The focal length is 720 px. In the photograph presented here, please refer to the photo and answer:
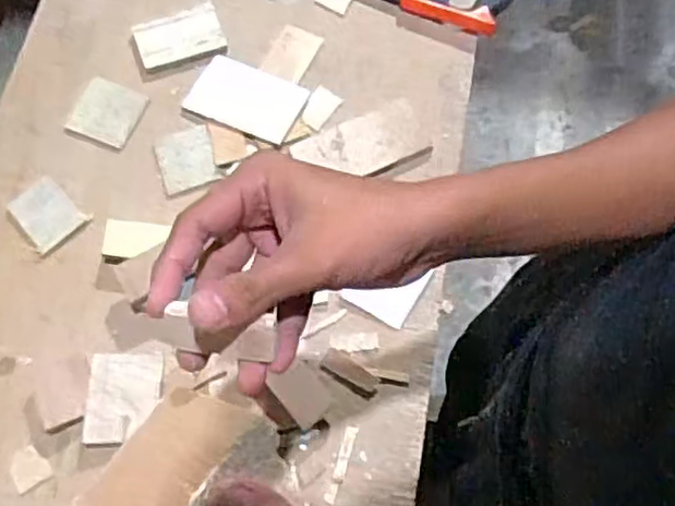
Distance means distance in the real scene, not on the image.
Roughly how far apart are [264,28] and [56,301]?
15.22 inches

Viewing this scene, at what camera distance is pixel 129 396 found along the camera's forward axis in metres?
0.71

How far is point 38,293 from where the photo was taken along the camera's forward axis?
751 mm

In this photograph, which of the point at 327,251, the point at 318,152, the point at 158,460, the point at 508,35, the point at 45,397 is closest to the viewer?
the point at 158,460

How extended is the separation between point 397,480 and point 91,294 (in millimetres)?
359

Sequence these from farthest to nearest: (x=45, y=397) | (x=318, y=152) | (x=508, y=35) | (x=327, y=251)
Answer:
(x=508, y=35) → (x=318, y=152) → (x=45, y=397) → (x=327, y=251)

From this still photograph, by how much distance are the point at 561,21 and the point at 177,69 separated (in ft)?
3.99

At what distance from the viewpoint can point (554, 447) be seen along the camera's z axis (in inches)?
17.46

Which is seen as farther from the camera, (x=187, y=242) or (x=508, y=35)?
(x=508, y=35)

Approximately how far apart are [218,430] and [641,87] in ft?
5.45

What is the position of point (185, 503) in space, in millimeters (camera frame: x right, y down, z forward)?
(-54, 90, 268)

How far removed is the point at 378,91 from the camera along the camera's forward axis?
82.9 cm

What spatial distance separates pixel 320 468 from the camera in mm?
707

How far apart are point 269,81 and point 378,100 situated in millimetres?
128

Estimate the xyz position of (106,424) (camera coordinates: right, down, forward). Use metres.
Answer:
(-0.217, 0.161, 0.702)

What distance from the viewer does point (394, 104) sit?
82.3cm

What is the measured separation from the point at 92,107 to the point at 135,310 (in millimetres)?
244

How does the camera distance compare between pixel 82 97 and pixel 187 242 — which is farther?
pixel 82 97

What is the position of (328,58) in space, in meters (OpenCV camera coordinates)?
(-0.009, -0.231, 0.841)

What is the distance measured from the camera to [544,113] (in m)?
1.65

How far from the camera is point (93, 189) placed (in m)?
0.79

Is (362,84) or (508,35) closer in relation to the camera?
(362,84)

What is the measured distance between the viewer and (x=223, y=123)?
813 mm
